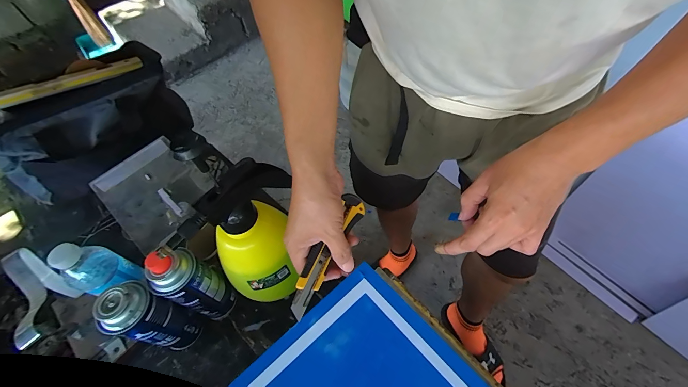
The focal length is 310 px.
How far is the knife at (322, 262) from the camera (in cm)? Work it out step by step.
Edges: (359, 197), (291, 311)
True size parallel to the image plane: about 16.2 cm
Size in pixels = sqrt((359 - 291)^2 + (311 - 197)^2) = 133 px
Distance from the camera = focal length * true size / size in pixels = 310 * 16.2 / 133 = 37.8 cm
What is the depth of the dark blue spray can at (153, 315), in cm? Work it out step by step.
Edges: (93, 303), (201, 327)
True size parallel to the image plane: about 16.3 cm
Size in pixels = sqrt((201 - 93)^2 + (327 - 303)^2) = 111 px
Distance from the camera = focal length * true size / size in pixels = 310 * 16.3 / 111 = 45.5 cm
